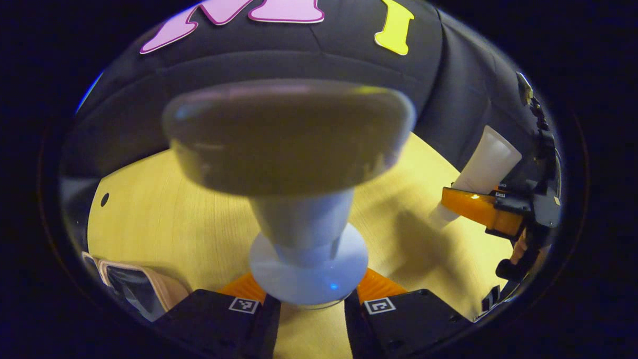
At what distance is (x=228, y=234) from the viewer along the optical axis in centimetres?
21.1

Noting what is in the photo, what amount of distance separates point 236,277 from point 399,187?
13.06 inches

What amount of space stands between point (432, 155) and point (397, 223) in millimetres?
329

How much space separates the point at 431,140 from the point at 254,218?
772 mm

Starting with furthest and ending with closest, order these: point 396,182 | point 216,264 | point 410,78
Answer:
point 410,78 > point 396,182 > point 216,264

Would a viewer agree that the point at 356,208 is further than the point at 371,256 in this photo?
Yes

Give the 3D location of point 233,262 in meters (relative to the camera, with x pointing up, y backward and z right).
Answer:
(-0.126, -0.182, -0.115)

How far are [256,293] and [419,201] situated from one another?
12.86 inches

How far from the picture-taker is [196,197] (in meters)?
0.247

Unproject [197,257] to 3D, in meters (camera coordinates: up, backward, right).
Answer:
(-0.126, -0.174, -0.175)

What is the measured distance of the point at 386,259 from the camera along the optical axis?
0.680 feet

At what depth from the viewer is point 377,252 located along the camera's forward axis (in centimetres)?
21.6

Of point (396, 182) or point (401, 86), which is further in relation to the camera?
point (401, 86)

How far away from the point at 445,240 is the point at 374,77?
47.9 cm

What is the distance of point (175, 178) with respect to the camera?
0.887 feet

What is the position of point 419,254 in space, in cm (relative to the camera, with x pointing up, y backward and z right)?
(-13.4, -21.2, 16.1)

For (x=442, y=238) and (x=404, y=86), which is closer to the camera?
(x=442, y=238)

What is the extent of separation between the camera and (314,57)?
275mm

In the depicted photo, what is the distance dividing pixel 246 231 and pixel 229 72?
0.335 m

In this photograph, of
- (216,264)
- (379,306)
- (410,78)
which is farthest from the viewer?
(410,78)

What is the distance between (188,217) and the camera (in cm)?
21.6

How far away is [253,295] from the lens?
0.067 m

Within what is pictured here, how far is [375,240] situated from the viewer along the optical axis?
0.231 metres
